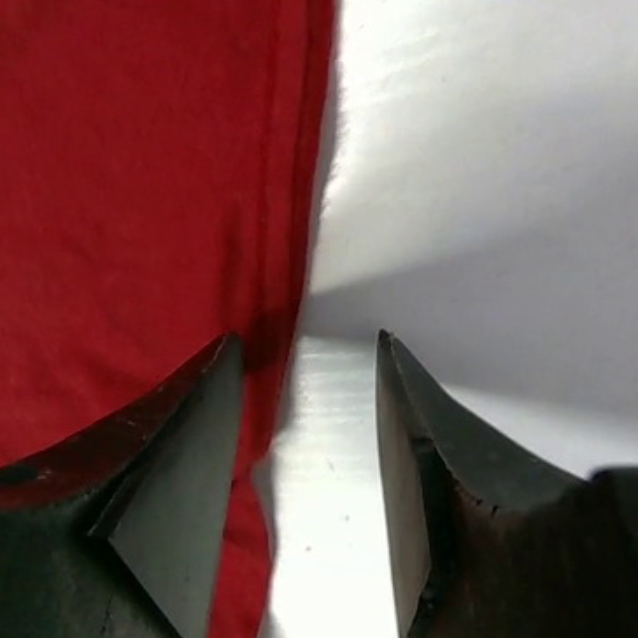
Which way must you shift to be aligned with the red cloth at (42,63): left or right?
left

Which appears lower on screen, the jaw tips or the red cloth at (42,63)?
the jaw tips

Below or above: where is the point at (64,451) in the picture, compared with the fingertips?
below

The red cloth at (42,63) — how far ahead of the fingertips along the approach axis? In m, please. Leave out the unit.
0.043

